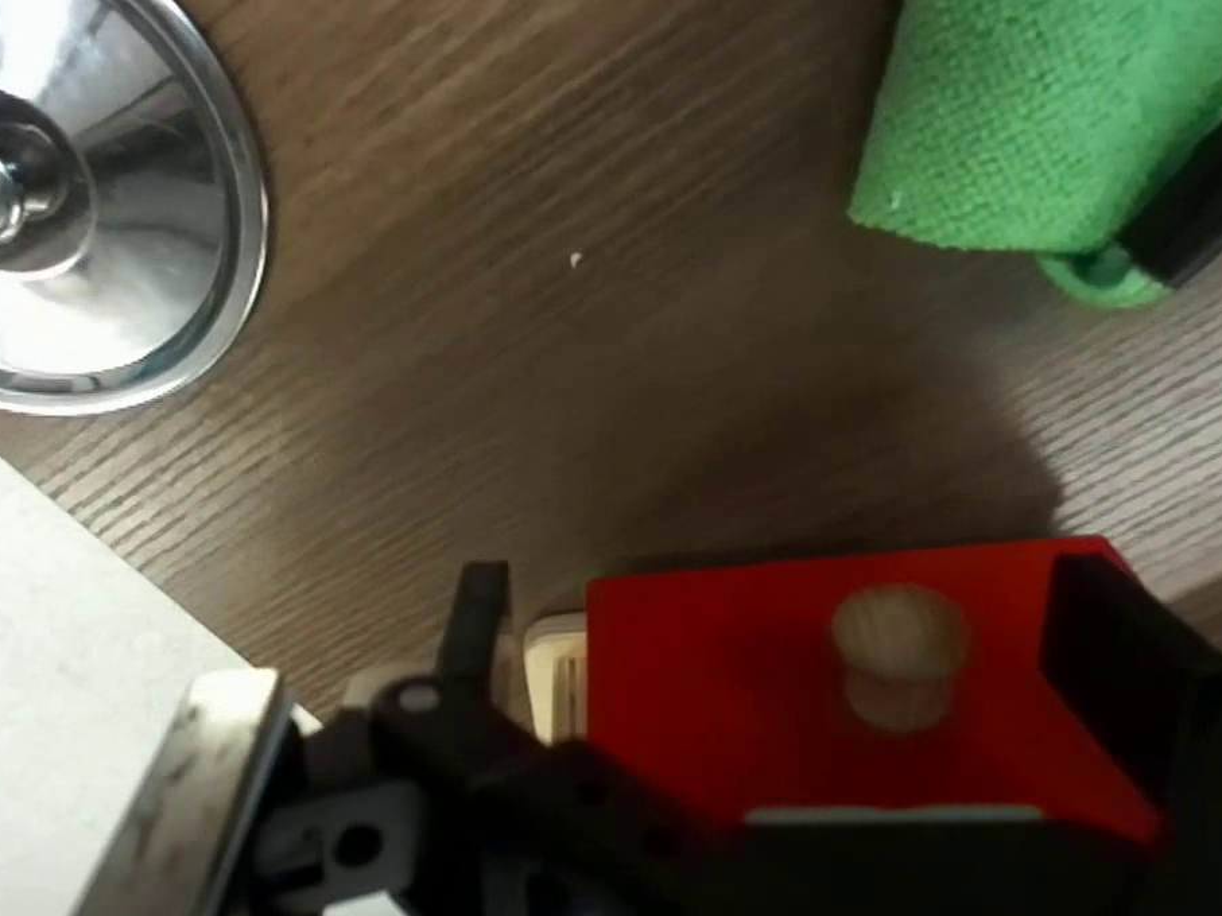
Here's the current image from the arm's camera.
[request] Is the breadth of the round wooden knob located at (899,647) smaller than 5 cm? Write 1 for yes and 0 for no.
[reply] 1
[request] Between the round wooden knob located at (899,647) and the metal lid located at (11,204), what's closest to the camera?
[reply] the round wooden knob
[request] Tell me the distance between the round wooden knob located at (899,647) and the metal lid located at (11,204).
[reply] approximately 181 mm
